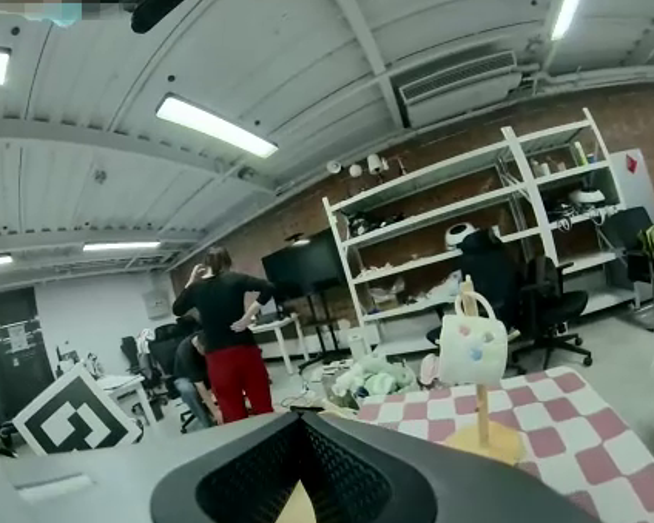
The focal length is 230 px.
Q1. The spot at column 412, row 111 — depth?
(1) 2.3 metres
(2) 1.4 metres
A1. (1)

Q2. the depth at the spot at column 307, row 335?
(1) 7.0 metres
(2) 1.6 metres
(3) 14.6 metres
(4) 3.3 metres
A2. (4)

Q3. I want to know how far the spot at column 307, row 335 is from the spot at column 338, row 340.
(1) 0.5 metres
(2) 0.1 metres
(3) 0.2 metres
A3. (1)

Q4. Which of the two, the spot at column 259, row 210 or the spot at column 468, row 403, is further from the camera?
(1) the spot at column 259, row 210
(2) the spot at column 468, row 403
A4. (1)

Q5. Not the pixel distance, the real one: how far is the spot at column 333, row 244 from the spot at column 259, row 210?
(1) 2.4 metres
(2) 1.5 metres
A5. (2)

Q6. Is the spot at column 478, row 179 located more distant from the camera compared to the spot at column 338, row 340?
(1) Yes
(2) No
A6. (2)

